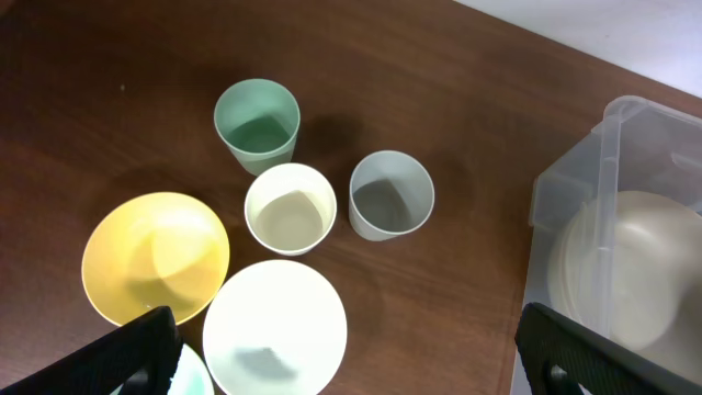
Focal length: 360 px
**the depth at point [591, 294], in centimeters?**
25.7 cm.

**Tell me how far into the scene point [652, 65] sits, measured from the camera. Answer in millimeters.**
505 mm.

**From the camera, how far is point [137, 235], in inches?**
13.6 in.

